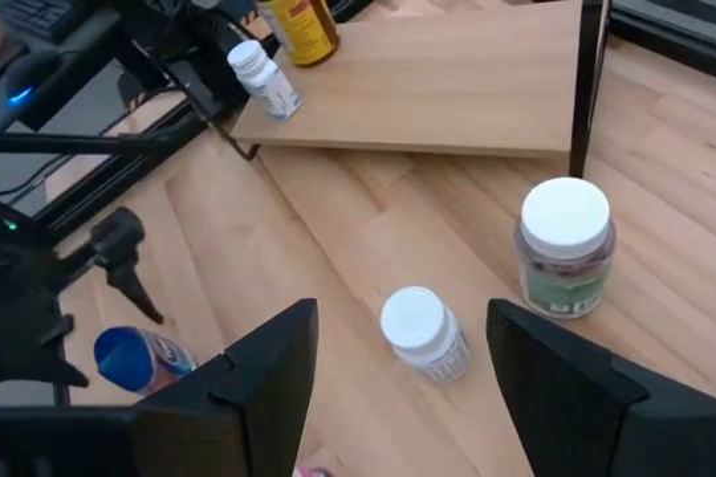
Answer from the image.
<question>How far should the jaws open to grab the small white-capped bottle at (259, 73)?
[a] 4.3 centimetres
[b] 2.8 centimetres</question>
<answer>[a]</answer>
